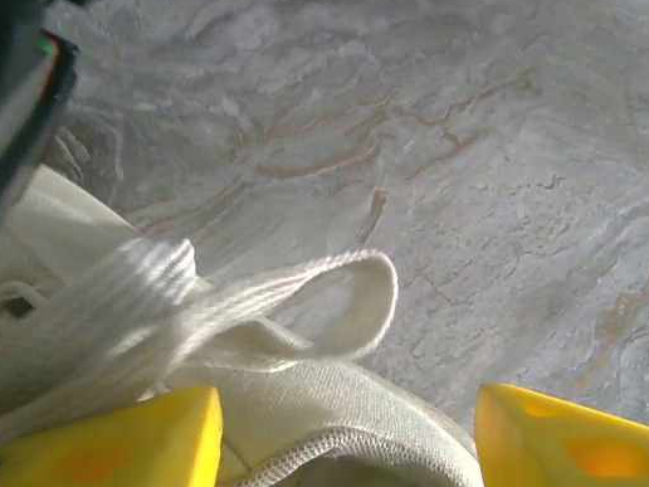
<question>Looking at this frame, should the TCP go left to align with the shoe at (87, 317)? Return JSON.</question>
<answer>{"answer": true}</answer>
